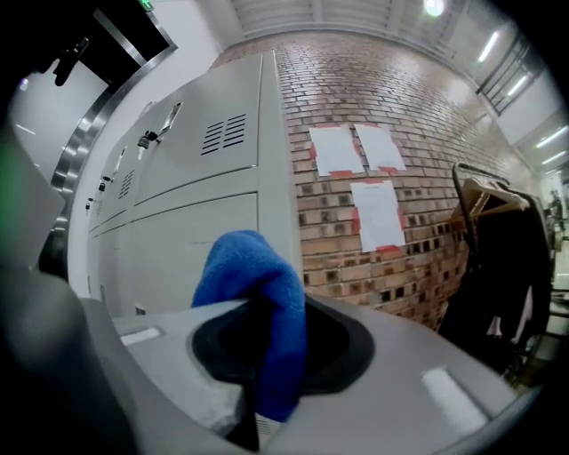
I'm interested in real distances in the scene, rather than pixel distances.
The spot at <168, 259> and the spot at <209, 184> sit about 0.111 meters from each other.
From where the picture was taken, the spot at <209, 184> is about 0.143 meters away.
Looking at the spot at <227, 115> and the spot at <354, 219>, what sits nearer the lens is the spot at <227, 115>.
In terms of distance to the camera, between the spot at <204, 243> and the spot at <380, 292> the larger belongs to the spot at <380, 292>.
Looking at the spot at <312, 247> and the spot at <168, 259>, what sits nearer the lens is the spot at <168, 259>.
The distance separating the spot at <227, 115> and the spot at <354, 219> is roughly 0.533 meters.
